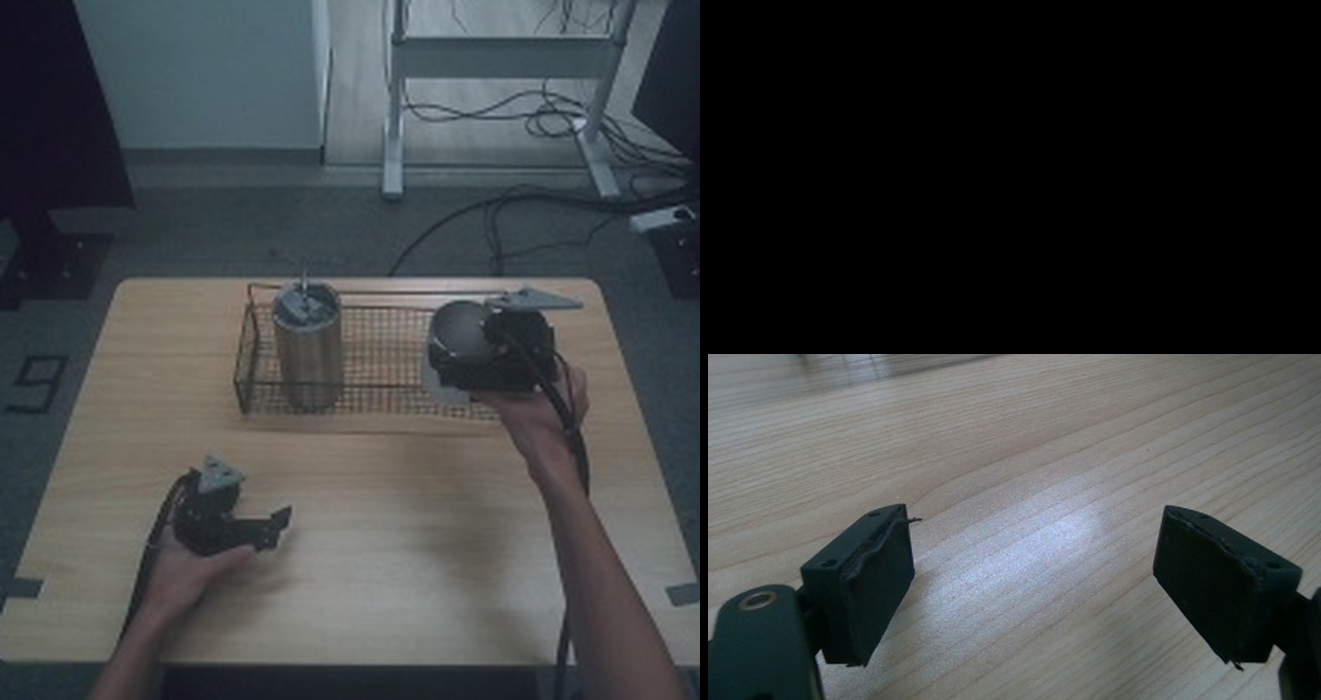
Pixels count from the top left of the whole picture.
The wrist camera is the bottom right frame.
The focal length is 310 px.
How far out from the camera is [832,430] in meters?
0.14

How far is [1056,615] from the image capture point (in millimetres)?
113

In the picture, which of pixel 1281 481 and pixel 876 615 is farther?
pixel 1281 481

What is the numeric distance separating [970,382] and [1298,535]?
0.578 ft

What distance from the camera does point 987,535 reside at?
0.407 ft

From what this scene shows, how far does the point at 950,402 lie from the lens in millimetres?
155

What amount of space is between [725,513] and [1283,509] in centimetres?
24.1

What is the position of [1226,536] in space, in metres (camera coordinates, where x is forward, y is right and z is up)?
(0.077, 0.053, -0.002)

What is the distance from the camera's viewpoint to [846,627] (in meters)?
0.07

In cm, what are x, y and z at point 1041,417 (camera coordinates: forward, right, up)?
(15.8, 1.4, 5.6)

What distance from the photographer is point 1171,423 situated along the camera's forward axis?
0.17m

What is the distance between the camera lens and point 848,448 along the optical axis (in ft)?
0.44

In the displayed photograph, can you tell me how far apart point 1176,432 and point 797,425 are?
184 mm

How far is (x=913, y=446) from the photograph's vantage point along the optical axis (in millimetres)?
139

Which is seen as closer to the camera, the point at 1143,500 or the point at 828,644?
the point at 828,644

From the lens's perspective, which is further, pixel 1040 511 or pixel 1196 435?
pixel 1196 435

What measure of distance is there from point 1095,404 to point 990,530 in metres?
0.10

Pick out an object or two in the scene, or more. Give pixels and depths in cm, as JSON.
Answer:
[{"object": "table", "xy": [1034, 463], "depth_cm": 14.4}]
